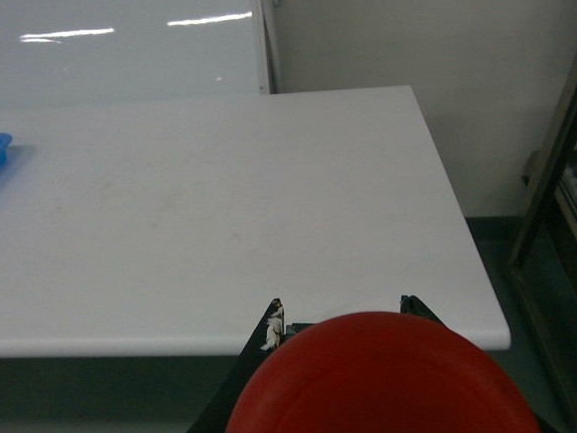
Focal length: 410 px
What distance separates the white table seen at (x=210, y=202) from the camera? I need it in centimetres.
49.2 cm or so.
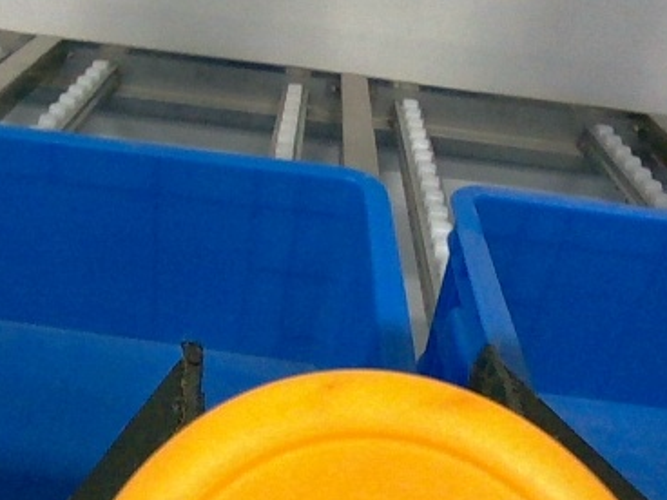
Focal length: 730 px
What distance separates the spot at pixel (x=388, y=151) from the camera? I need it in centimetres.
99.6 cm or so.
